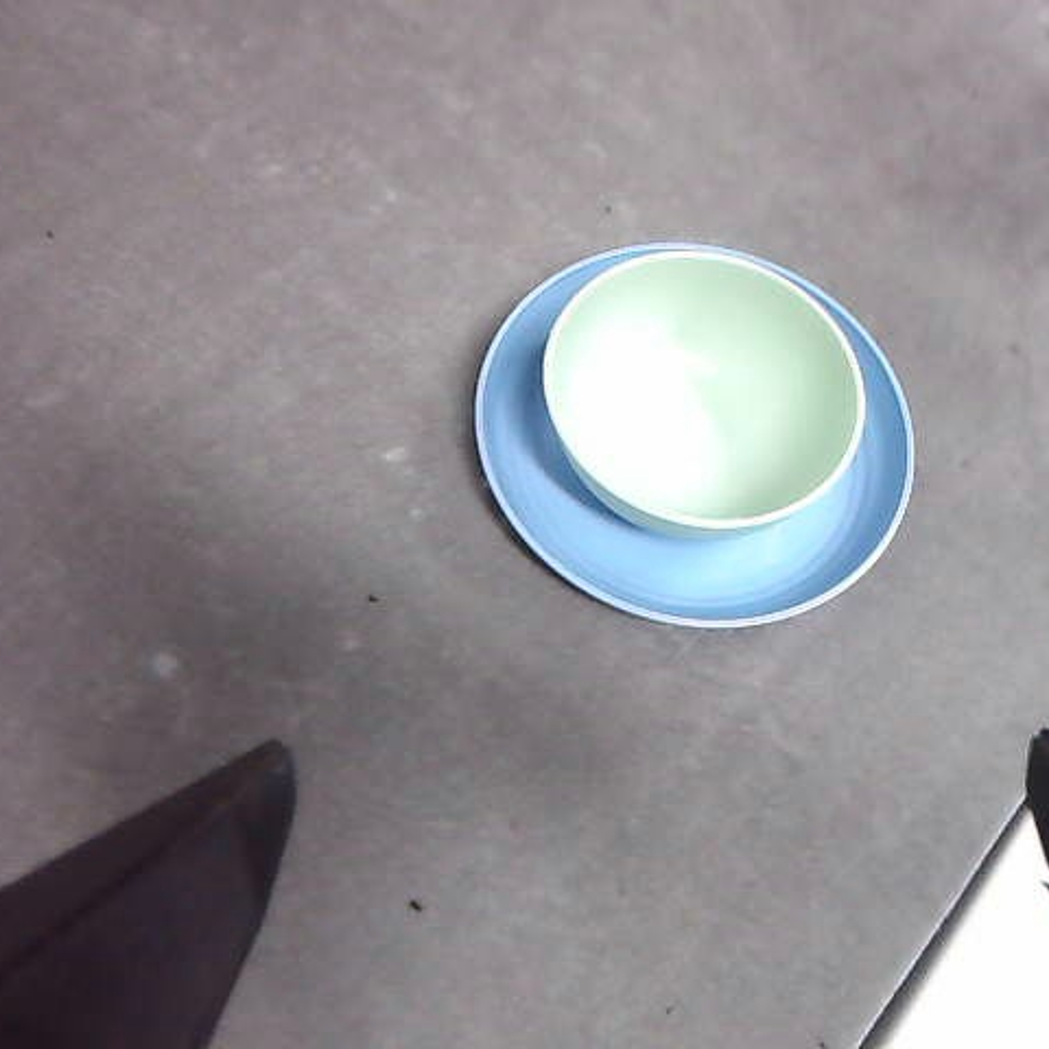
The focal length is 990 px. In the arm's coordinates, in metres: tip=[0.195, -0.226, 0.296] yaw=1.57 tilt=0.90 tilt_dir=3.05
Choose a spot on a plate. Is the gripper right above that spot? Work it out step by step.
Plate: pixel (772, 573)
Spot straight below the gripper: (584, 995)
Offset right in the picture ≈ 0.076 m
Offset up in the picture ≈ 0.169 m
Picture right, in the arm's axes = (cos(yaw), sin(yaw)) = (cos(1.57), sin(1.57)) = (0.001, 1.000)
Picture up, in the arm's axes = (-sin(yaw), cos(yaw)) = (-1.000, 0.001)
Move = offset right × picture right + offset up × picture up = 0.076 × (0.001, 1.000) + 0.169 × (-1.000, 0.001) = (-0.169, 0.076) m
Goal = tip + move = (0.195, -0.226) + (-0.169, 0.076) = (0.026, -0.150) m
Length of the move = √((-0.169)² + 0.076²) = 0.185 m
Lined up (within 0.02 m)? 0.185 ≥ 0.02, so no
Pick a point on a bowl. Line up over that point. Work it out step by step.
Bowl: pixel (700, 381)
Spot straight below the gripper: (584, 995)
Offset right in the picture ≈ 0.045 m
Offset up in the picture ≈ 0.269 m
Picture right, in the arm's axes = (cos(yaw), sin(yaw)) = (cos(1.57), sin(1.57)) = (0.001, 1.000)
Picture up, in the arm's axes = (-sin(yaw), cos(yaw)) = (-1.000, 0.001)
Move = offset right × picture right + offset up × picture up = 0.045 × (0.001, 1.000) + 0.269 × (-1.000, 0.001) = (-0.269, 0.045) m
Goal = tip + move = (0.195, -0.226) + (-0.269, 0.045) = (-0.074, -0.181) m
Length of the move = √((-0.269)² + 0.045²) = 0.273 m
Lined up already (within 0.02 m)? 0.273 ≥ 0.02, so no
